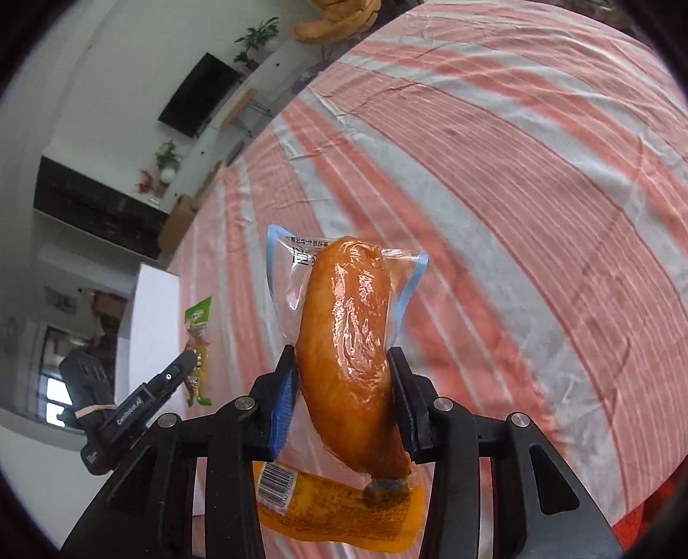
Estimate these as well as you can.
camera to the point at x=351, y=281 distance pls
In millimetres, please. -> 111 mm
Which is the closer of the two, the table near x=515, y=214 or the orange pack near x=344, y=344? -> The orange pack
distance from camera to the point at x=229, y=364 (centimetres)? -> 27.2 cm
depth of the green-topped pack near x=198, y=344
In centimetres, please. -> 34.3 cm
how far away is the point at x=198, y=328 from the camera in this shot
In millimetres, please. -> 358 mm
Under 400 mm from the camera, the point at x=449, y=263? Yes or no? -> Yes
